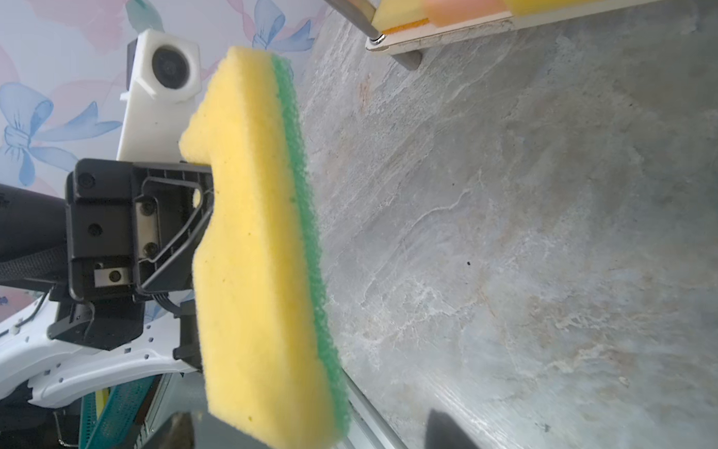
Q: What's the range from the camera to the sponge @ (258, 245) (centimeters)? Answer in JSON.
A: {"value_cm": 10.7}
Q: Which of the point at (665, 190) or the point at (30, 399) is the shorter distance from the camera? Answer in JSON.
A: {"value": "point at (665, 190)"}
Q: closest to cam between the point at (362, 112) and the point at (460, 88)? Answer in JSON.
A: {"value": "point at (460, 88)"}
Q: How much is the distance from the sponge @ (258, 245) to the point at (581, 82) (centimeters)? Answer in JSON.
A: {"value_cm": 32.0}
